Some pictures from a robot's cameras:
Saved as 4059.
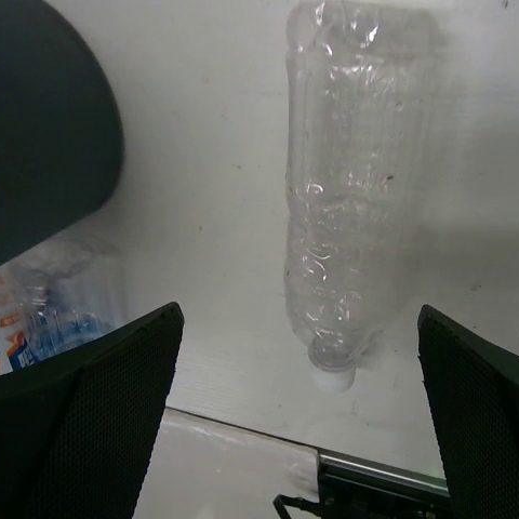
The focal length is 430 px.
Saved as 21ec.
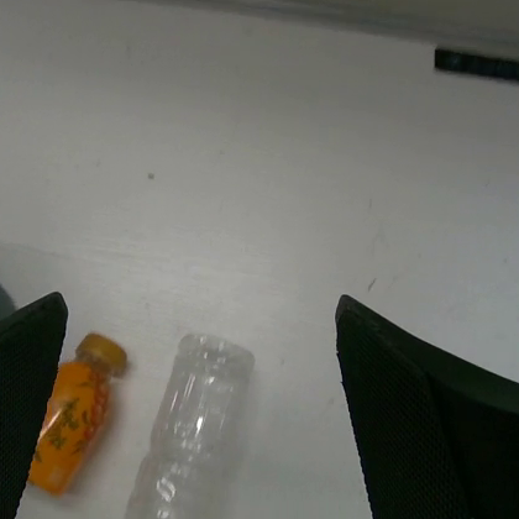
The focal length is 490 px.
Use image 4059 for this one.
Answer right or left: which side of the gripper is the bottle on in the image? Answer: Right
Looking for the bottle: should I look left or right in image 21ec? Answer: Left
